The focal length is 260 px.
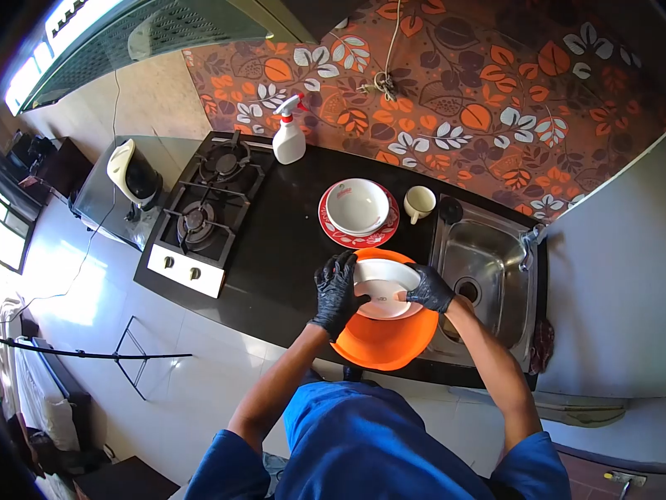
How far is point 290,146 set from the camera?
28.72 inches

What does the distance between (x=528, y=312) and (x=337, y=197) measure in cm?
67.6

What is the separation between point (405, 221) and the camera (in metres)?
0.79

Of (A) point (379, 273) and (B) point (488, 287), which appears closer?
(A) point (379, 273)

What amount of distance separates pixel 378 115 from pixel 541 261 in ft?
2.35

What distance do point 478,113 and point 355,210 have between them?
0.41 metres

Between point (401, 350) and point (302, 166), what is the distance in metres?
0.66

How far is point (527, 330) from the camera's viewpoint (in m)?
0.59

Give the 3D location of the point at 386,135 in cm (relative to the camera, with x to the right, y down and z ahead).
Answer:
(15.1, -33.7, 68.7)

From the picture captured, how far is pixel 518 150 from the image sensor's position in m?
0.53

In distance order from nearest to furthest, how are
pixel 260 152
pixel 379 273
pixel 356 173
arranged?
pixel 379 273
pixel 260 152
pixel 356 173

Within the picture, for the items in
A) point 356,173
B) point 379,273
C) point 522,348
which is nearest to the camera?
point 379,273

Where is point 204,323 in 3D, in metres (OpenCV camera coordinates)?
(-0.856, 0.472, 1.492)

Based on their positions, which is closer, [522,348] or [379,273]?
[379,273]

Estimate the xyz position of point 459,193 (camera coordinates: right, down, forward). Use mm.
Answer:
(428, -198, 784)

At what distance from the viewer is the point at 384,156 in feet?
2.54

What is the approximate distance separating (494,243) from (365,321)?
691 mm

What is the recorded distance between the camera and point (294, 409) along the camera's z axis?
482 millimetres

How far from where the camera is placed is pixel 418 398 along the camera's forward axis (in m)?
1.29

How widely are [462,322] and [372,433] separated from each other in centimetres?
25.9

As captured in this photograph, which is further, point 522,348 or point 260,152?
point 260,152

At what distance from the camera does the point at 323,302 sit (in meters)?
0.48

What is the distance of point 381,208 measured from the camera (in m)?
0.66
